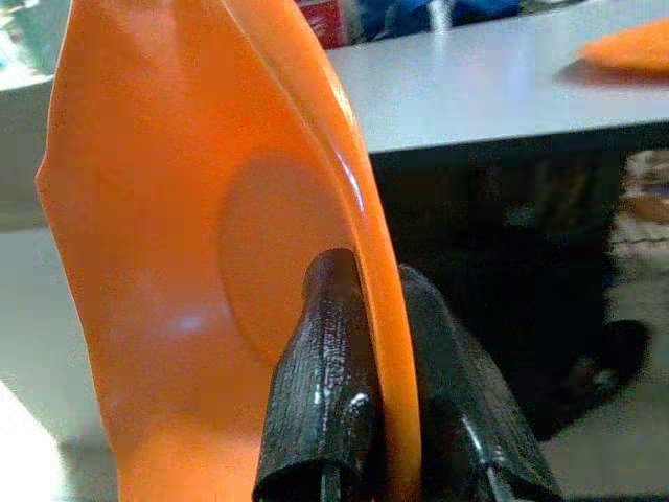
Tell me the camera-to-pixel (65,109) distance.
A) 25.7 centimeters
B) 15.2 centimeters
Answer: B
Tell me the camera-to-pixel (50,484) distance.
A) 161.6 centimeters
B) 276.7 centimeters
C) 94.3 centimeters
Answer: C
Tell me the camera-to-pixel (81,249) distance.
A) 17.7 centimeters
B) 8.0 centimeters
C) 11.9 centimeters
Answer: A
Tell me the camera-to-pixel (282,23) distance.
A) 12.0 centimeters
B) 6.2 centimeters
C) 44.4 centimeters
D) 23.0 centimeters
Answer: B
